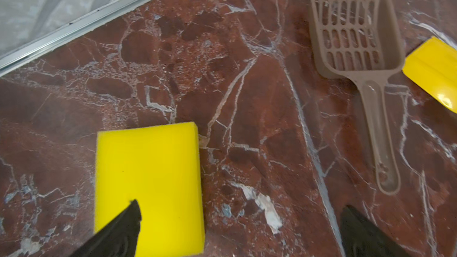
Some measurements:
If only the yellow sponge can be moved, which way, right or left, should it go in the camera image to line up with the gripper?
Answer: right
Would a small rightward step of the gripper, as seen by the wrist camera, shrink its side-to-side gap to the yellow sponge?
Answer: no
